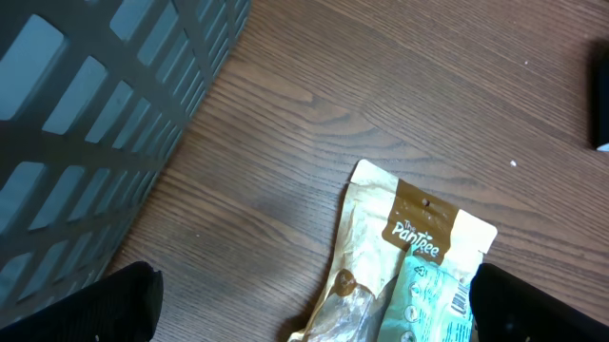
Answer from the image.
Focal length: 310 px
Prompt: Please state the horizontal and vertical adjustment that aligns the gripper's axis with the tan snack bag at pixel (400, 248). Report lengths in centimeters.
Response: To center the tan snack bag at pixel (400, 248) on the tool axis, the gripper moves 8.4 centimeters right and 11.1 centimeters down.

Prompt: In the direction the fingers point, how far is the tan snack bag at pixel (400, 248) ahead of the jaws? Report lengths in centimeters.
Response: Along the tool axis, the tan snack bag at pixel (400, 248) sits beyond the tool tip by 14.8 centimeters.

